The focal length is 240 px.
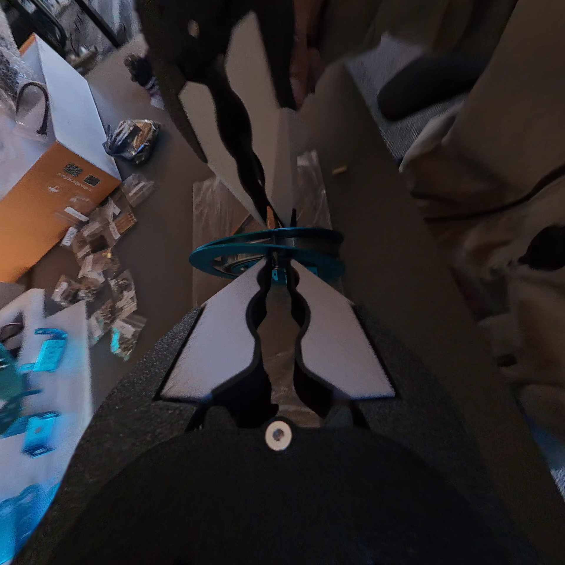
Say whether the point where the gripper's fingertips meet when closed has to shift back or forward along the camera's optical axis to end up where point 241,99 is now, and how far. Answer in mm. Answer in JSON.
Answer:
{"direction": "back", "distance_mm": 26}

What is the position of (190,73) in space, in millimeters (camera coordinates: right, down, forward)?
(-54, -122, 138)

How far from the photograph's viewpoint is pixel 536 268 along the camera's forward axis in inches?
7.89

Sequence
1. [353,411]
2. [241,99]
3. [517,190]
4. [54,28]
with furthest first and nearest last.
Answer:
[54,28] > [517,190] > [241,99] > [353,411]

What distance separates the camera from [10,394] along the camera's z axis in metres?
0.346

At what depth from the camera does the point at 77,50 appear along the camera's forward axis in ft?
7.046

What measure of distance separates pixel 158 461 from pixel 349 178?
0.269 m

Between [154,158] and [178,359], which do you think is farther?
[154,158]

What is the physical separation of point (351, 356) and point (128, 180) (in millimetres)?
435

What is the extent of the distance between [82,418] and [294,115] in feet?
1.346

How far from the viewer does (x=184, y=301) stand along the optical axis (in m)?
0.289

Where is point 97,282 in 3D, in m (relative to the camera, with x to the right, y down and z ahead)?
(-0.270, 0.001, 0.346)

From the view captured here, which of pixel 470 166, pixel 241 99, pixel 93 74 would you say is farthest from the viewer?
pixel 93 74

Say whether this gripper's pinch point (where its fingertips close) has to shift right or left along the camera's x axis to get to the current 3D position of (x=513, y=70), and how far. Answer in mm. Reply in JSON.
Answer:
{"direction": "right", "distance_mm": 167}

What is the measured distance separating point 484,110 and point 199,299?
0.330m

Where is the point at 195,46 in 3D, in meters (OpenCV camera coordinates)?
(-0.046, -0.126, 0.127)

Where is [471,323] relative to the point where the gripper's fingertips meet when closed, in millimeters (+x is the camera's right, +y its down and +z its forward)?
(151, 47, 37)

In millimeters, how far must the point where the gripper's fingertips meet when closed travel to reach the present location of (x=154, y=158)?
341

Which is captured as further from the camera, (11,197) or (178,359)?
(11,197)

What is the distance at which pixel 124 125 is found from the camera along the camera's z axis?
37.0 centimetres

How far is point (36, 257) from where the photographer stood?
1.324 ft

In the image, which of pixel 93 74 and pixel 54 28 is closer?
pixel 93 74

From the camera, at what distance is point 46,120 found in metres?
0.386

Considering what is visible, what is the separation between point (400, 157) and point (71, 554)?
529 millimetres

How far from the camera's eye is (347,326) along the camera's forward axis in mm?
86

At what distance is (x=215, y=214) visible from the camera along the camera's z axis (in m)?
0.301

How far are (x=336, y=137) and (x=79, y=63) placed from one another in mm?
3064
